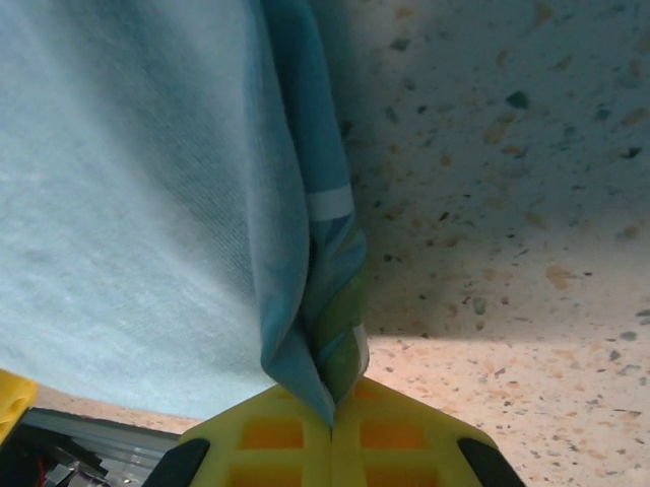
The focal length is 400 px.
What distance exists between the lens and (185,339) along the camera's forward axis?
0.112 m

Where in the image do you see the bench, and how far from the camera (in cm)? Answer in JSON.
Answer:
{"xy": [508, 152], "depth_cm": 5.9}

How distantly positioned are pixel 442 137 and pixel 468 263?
26 millimetres

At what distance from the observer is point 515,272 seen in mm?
73

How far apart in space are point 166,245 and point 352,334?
1.81 inches

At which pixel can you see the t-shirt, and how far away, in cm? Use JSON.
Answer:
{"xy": [133, 203], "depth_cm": 8.3}

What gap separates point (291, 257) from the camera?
6.9 cm

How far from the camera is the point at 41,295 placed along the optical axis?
0.387 feet

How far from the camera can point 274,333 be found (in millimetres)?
72

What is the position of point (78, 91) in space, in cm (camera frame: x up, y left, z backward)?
(2.7, 4.2, -6.7)

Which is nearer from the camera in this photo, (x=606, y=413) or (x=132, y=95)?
(x=132, y=95)

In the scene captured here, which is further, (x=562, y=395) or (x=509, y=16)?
(x=562, y=395)

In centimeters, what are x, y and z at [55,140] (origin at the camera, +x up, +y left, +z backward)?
(2.1, 5.4, -7.8)

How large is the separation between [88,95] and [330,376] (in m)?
0.066

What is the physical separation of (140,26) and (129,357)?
0.339 ft

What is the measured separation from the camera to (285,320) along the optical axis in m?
0.072

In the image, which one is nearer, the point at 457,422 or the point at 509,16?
the point at 509,16

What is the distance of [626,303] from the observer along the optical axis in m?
0.069

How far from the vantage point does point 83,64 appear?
0.063 meters
